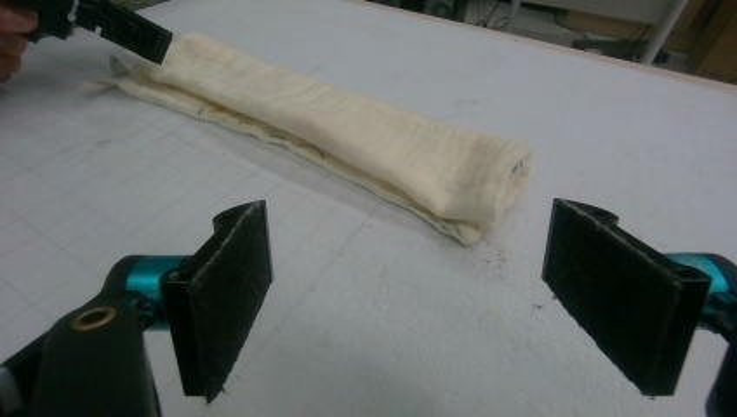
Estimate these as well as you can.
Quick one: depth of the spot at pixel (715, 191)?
roughly 23.4 cm
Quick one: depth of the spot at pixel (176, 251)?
roughly 18.7 cm
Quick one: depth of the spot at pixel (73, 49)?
roughly 34.8 cm
